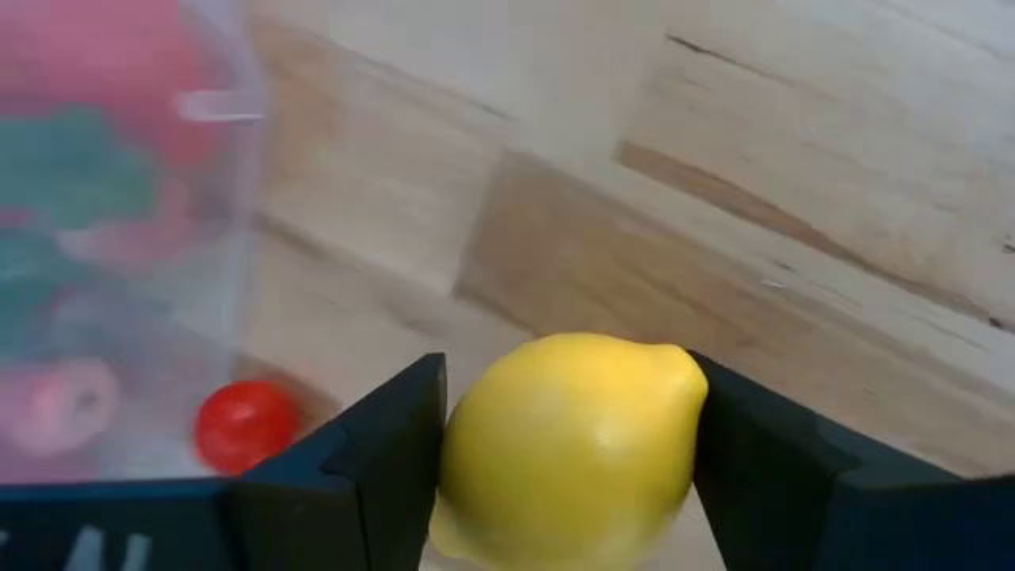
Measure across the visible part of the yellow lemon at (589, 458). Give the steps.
Real size ≈ 4.1 cm
Endpoints: (445, 437), (690, 473)
Size in pixels = √((690 - 445)² + (473 - 437)²) = 248 px
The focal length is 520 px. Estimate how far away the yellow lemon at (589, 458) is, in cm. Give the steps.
Depth = focal length · real size / size in pixels = 520 · 4.1 / 248 = 8.6 cm
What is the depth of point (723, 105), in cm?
9.5
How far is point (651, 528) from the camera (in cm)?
8.3
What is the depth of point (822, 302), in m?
0.10
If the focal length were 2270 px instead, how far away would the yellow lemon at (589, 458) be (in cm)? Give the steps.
Depth = focal length · real size / size in pixels = 2270 · 4.1 / 248 = 37.5 cm
